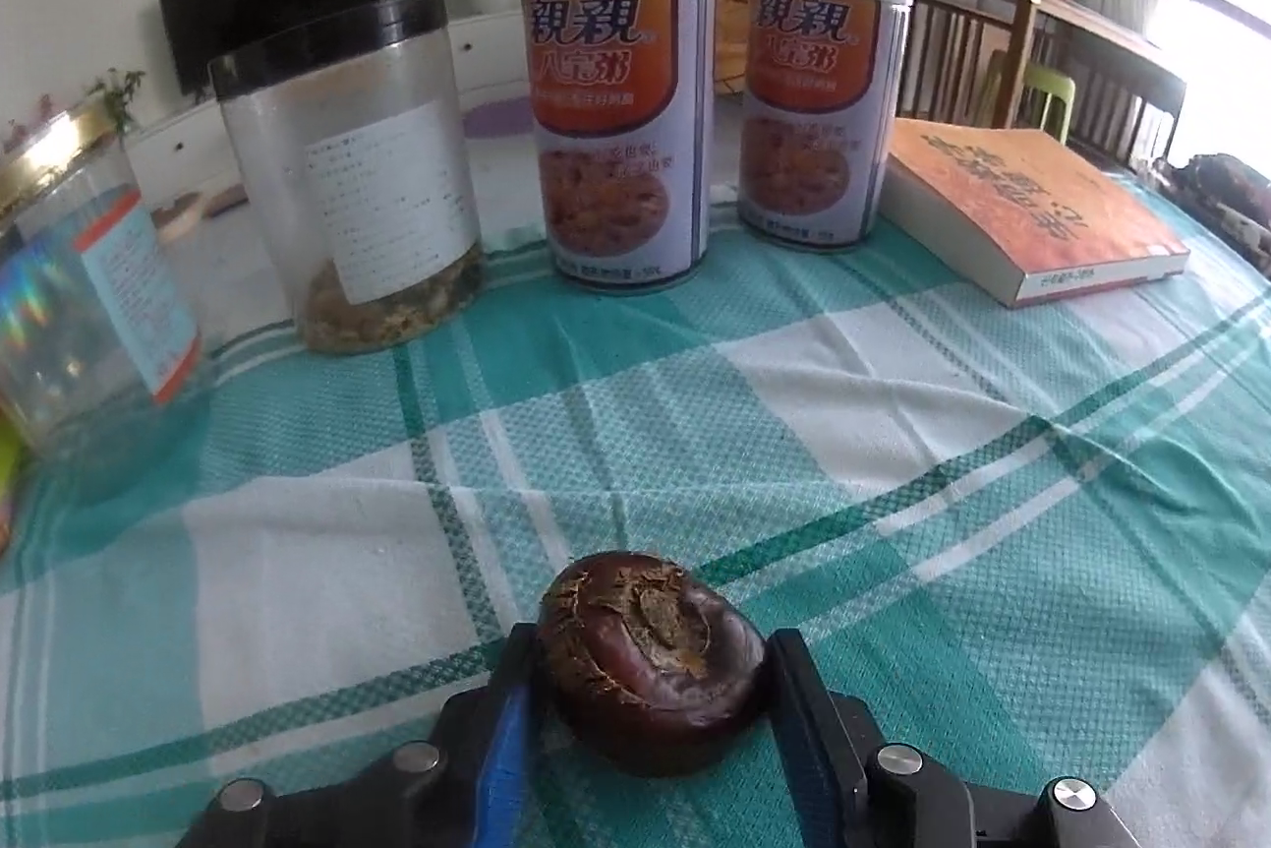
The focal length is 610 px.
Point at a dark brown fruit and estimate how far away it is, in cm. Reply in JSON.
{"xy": [652, 662], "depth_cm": 10.2}
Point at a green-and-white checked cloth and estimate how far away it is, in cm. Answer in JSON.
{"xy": [1132, 538], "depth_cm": 14.3}
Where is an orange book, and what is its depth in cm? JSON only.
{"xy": [1012, 210], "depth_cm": 22.7}
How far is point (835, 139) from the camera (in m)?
0.200
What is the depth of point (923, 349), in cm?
19.4
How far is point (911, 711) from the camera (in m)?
0.118
